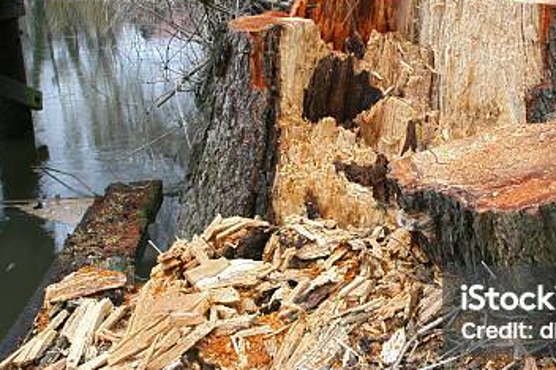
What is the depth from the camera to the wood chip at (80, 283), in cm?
321.5
